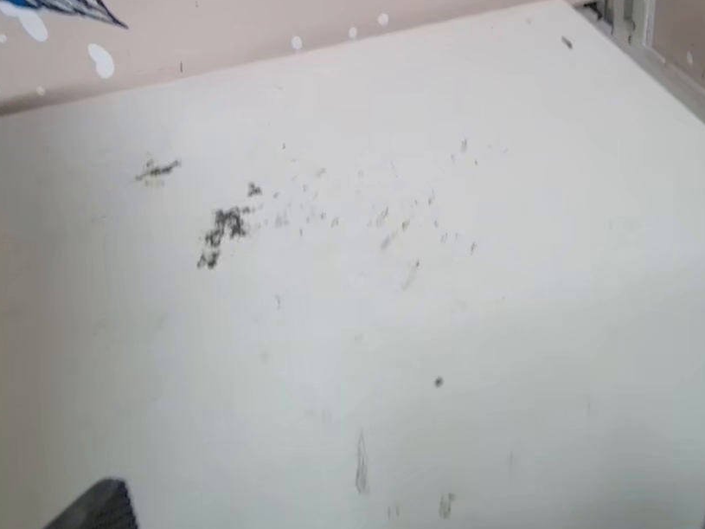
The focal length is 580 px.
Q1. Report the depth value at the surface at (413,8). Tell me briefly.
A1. Close to 0.491m.

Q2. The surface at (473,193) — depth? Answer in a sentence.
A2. The camera is 0.310m from the surface at (473,193).

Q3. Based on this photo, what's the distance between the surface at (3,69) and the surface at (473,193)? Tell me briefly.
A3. Around 0.423m, point to point.

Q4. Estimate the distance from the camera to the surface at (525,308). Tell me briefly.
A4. About 0.249m.

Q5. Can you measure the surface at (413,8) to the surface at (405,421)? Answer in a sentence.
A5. I get 0.376m.

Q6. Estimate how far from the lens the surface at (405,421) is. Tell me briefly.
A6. 0.227m.

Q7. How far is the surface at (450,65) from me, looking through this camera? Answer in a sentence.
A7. The surface at (450,65) sits about 0.423m away.

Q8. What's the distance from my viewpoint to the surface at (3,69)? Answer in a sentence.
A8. That's 0.507m.

